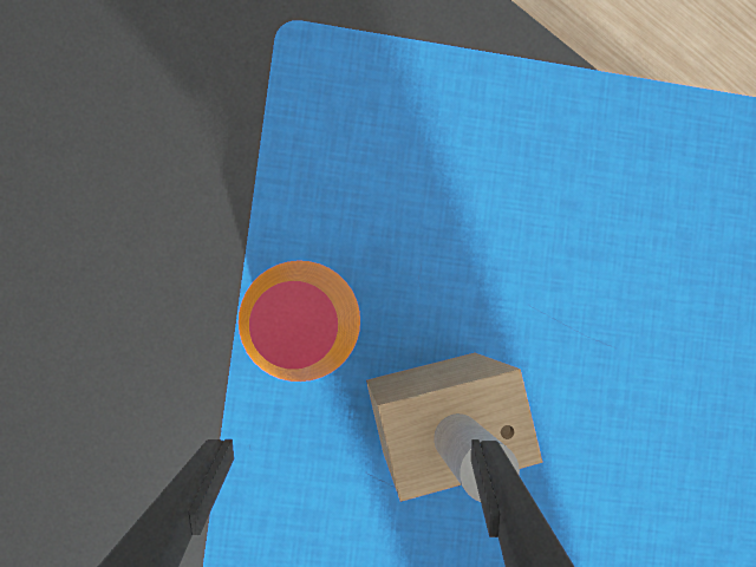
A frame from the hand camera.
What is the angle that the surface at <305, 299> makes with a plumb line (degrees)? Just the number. 90
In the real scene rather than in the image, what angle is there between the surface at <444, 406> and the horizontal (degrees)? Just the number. 0
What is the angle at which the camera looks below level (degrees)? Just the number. 85
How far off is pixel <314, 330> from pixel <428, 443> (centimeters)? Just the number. 8
